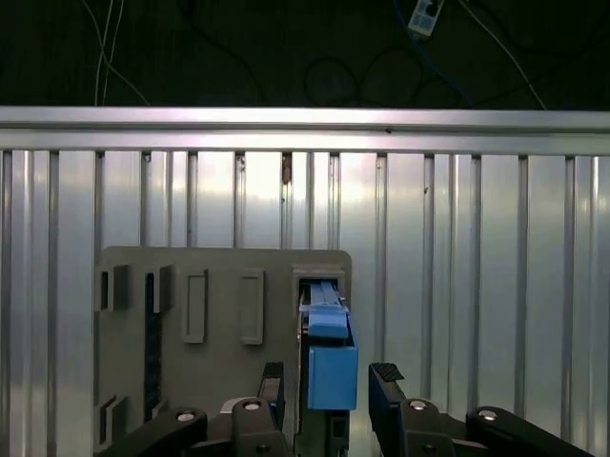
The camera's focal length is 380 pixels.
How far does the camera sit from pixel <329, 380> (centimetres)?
That's 15.9 centimetres.
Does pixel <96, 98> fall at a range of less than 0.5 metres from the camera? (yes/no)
no
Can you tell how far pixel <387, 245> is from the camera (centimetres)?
Approximately 31.9 centimetres.
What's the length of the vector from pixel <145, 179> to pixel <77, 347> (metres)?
approx 0.155 metres
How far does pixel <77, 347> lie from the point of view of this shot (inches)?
Maybe 12.6 inches.
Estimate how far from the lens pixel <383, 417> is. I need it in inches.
Depth: 4.9 inches.
